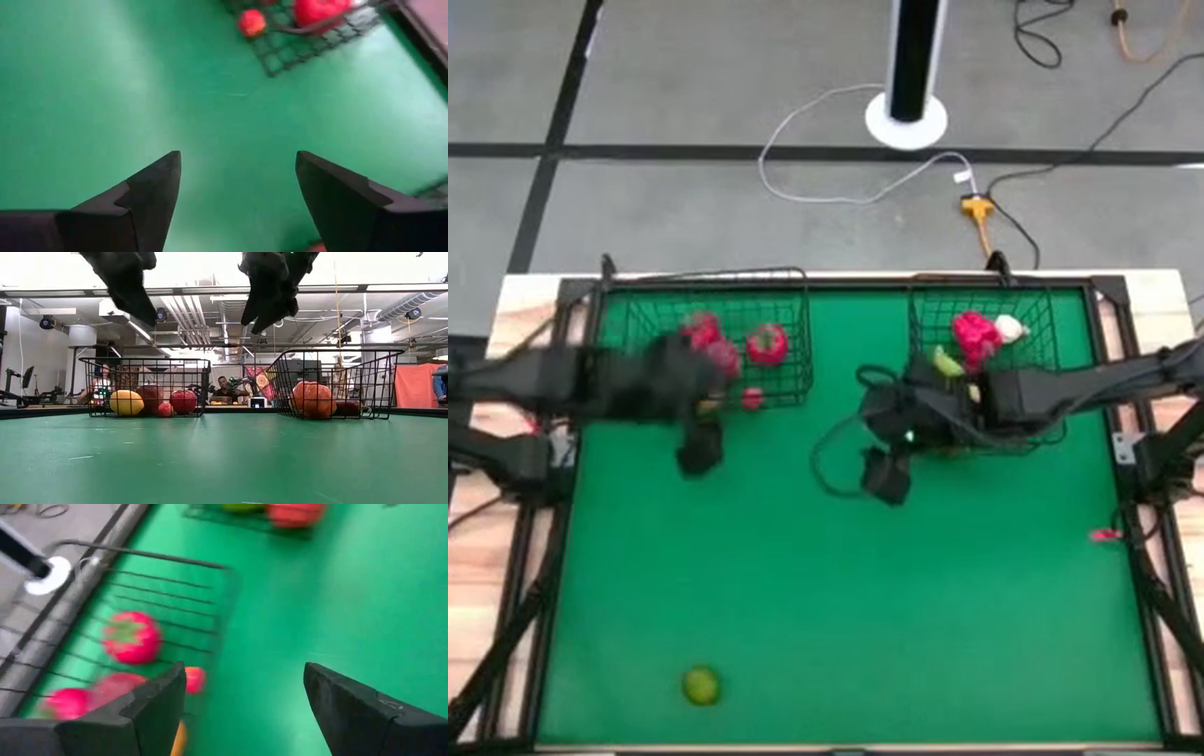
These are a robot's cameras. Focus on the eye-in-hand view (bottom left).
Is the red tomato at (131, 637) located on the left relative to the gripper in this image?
yes
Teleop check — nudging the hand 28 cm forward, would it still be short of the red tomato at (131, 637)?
no
